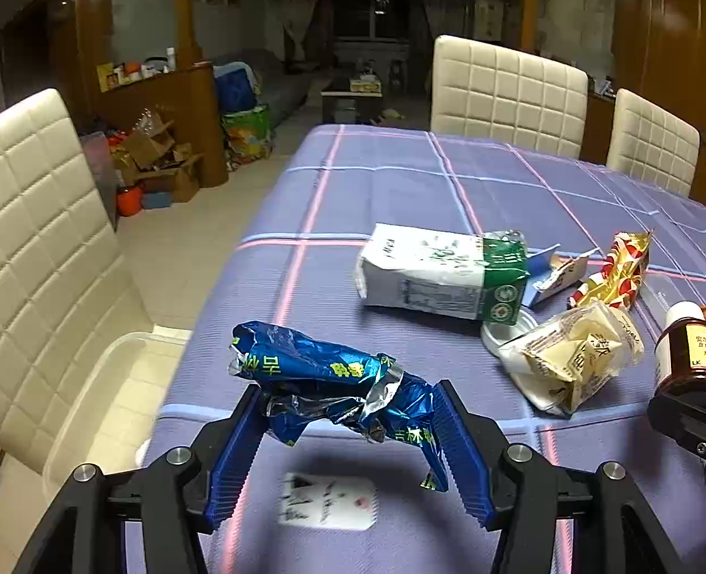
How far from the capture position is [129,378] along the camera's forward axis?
1.669 feet

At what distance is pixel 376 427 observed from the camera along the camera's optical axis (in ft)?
0.338

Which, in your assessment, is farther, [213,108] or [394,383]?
[213,108]

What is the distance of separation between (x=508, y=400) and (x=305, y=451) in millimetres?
115

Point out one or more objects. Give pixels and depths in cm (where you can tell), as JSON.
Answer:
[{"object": "cream snack bag", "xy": [572, 357], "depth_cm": 14.9}, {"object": "small white card", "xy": [330, 502], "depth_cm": 13.2}, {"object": "clear bin", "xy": [99, 396]}, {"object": "table", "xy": [405, 179], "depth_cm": 39.1}, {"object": "crumpled blue foil wrapper", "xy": [327, 374], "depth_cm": 9.7}, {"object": "green-white carton", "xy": [444, 273], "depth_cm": 19.1}]

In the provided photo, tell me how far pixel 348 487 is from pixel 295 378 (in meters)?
0.081

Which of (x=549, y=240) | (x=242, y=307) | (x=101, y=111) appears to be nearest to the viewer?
(x=242, y=307)

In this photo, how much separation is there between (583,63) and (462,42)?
1938 millimetres

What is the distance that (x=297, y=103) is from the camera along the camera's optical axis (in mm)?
3822

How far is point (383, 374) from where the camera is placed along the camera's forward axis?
0.104 metres

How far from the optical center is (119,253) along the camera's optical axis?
0.479 m

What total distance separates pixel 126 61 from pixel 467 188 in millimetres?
2652

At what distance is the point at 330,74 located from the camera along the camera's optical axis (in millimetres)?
4550

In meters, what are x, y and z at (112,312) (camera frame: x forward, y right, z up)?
(0.475, -0.406, -0.040)

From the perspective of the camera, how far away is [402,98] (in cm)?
439.5

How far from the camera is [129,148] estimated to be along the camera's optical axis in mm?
1693

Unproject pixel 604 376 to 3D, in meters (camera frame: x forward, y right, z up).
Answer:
(0.149, 0.142, -0.048)

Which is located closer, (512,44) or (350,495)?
(350,495)
